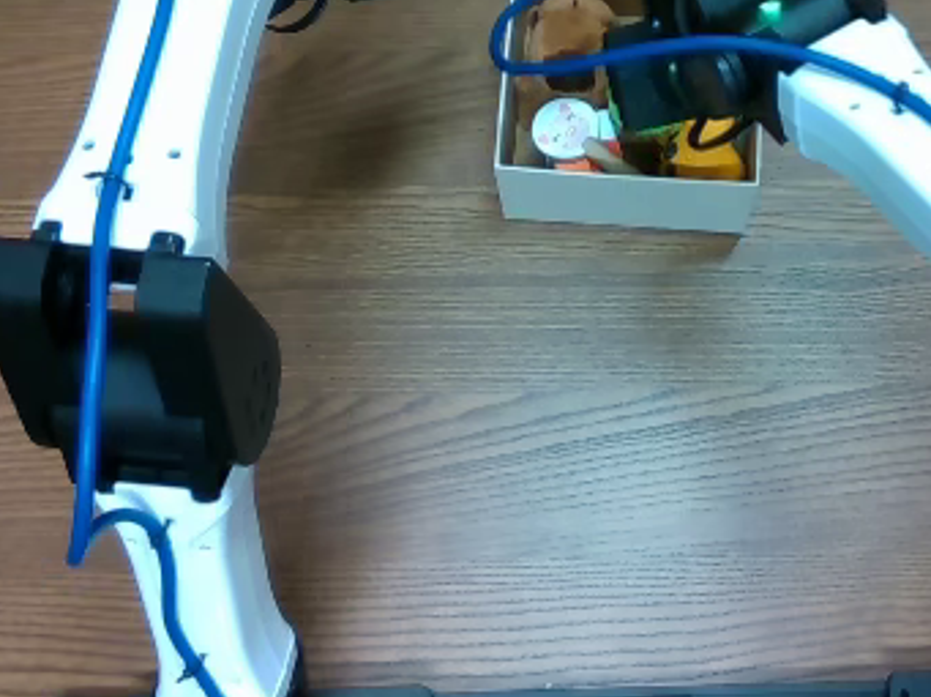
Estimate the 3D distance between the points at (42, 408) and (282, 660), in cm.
23.6
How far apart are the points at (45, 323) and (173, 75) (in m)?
0.11
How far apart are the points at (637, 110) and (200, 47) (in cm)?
32.2
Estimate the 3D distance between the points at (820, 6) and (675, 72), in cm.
14.6
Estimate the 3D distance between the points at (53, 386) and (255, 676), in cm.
22.9
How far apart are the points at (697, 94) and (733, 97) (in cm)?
11.0
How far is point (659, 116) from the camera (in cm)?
77.7
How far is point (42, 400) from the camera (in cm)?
50.6
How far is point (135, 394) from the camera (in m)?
0.51
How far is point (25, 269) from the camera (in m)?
0.47
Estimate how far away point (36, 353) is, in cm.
48.6
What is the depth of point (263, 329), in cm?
54.0
